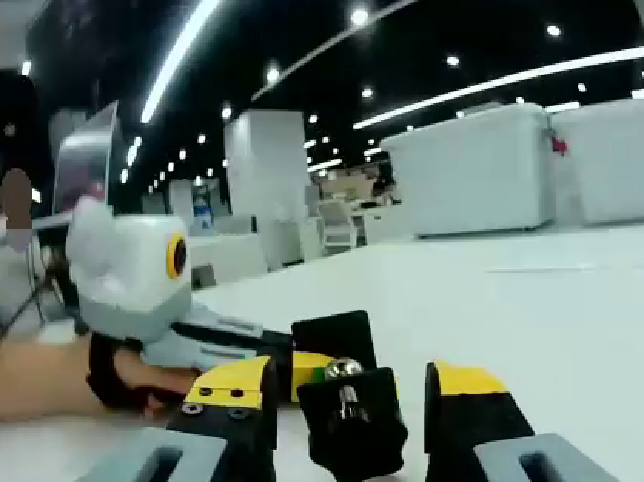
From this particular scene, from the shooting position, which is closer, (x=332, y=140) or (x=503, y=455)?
(x=503, y=455)

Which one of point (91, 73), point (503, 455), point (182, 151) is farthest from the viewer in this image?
point (182, 151)

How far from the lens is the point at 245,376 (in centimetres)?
9.7

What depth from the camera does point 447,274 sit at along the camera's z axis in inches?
17.56

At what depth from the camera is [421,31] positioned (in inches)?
123.73

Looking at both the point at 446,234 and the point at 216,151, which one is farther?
the point at 216,151

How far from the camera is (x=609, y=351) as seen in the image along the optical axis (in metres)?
0.14

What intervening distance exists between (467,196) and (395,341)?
558mm

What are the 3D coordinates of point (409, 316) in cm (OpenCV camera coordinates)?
(8.8, 7.9, 32.1)

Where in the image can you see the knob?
[353, 421]

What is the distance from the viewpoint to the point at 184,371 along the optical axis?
166 mm

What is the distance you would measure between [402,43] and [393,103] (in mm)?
1118

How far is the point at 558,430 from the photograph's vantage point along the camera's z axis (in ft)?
0.35

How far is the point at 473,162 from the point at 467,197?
0.09 metres

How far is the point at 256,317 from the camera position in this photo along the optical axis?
403 mm

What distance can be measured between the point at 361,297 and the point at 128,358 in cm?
31.1

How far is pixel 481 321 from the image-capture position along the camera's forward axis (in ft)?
0.87

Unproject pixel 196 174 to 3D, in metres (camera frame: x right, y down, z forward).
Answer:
(-2.001, -1.000, 4.819)
